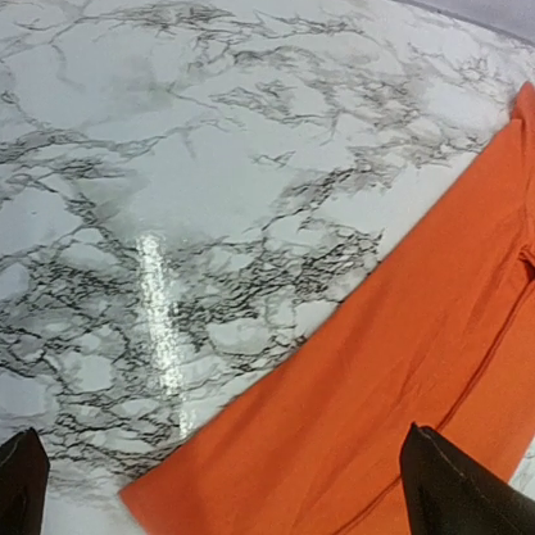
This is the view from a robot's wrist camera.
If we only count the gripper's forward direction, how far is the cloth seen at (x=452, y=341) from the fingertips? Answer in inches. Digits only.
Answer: 6.7
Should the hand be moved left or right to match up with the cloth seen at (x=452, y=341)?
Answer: right
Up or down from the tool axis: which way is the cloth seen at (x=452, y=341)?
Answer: down
